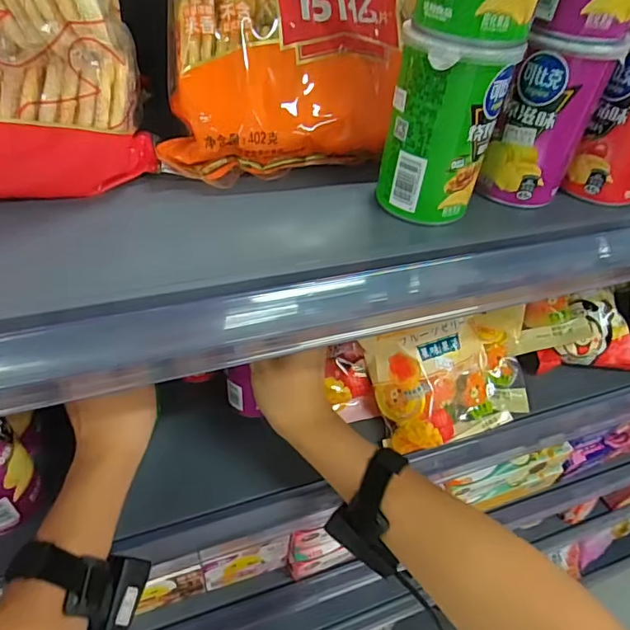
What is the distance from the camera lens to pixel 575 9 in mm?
284

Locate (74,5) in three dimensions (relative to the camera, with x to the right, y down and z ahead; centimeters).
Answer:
(-12.8, -16.4, 26.2)

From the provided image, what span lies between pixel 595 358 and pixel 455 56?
19.46 inches

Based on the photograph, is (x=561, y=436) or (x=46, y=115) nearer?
(x=46, y=115)

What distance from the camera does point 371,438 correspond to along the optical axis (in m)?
0.533

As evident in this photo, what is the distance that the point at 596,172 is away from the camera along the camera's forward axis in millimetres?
369

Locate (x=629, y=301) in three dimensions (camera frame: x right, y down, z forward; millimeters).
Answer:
(452, -20, 709)

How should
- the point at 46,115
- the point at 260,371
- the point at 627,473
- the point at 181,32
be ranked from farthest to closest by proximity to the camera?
the point at 627,473, the point at 260,371, the point at 181,32, the point at 46,115

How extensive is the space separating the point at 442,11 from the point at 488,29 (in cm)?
2.6

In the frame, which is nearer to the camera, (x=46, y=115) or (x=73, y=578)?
(x=46, y=115)

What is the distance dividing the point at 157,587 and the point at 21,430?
0.901ft

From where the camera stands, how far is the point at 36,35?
270 mm

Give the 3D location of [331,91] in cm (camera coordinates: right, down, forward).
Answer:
(1.2, -15.7, 34.7)

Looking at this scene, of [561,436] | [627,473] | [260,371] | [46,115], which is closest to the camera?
[46,115]

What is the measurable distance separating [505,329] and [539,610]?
1.124ft

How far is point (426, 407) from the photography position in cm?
51.4

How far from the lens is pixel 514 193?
1.187 ft

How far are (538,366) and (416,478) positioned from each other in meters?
0.313

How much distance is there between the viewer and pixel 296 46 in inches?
13.05

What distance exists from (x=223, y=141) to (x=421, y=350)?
0.966ft

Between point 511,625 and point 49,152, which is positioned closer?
point 49,152

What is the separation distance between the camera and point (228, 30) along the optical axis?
1.061ft

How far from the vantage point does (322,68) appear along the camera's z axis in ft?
1.114
